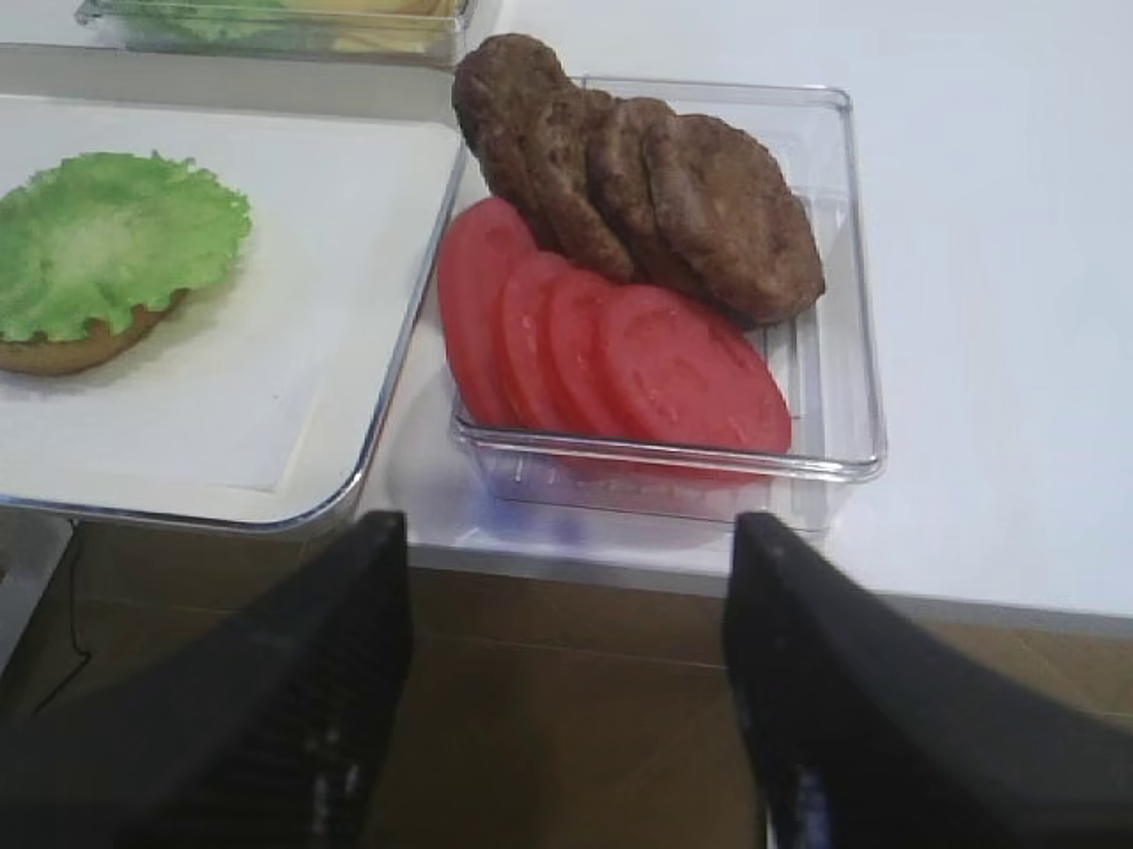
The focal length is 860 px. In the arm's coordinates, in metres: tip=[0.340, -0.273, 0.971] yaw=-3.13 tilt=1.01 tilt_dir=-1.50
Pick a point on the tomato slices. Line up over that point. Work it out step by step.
Tomato slices: at (609, 345)
Where the gripper would land: (612, 802)
Error right in the image ~ 0.004 m
Error up in the image ~ 0.127 m
Image right, in the arm's axes = (cos(yaw), sin(yaw)) = (cos(-3.13), sin(-3.13)) = (-1.000, -0.012)
Image up, in the arm's axes = (-sin(yaw), cos(yaw)) = (0.012, -1.000)
Move = error right * image right + error up * image up = 0.004 * (-1.000, -0.012) + 0.127 * (0.012, -1.000) = (-0.002, -0.127) m
Target = tip + move = (0.340, -0.273) + (-0.002, -0.127) = (0.338, -0.400) m
Distance to move = sqrt((-0.002)**2 + (-0.127)**2) = 0.127 m
Lined up already (within 0.02 m)? 0.127 >= 0.02, so no
